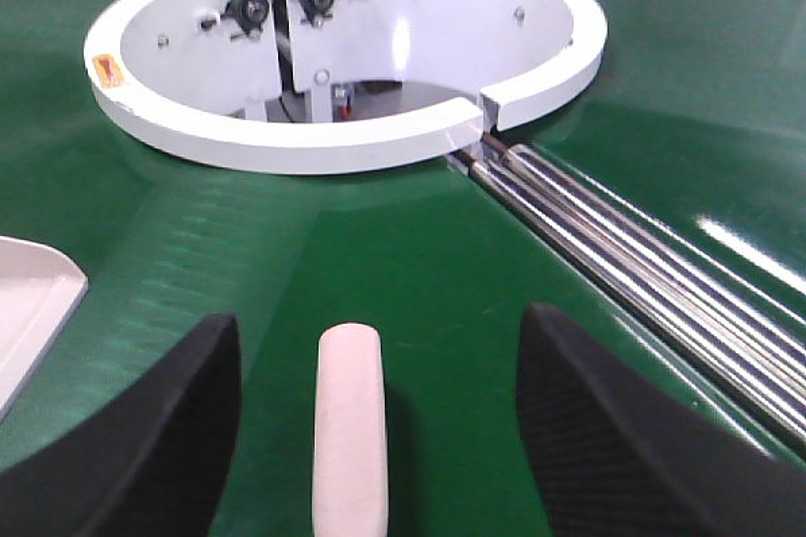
[request] How far forward along the gripper's axis does the broom sit relative to the gripper's fingertips?
[reply] 18.5 cm
[request] Lateral shift needed to align the end effector with the broom?
[reply] 1.2 cm left
[request] How much up-down offset separates the broom from the TCP's approach line in the tool frame?
[reply] 17.7 cm down
